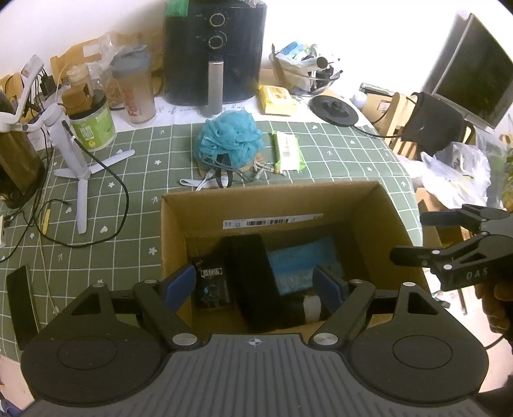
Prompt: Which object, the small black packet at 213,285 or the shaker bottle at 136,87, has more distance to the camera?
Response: The shaker bottle, I'd say.

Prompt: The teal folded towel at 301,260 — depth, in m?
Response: About 0.364 m.

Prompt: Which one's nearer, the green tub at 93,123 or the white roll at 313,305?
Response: The white roll is closer to the camera.

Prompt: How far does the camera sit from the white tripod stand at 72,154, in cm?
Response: The depth is 33.0 cm.

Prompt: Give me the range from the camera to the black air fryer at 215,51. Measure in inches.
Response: 17.3 in or so.

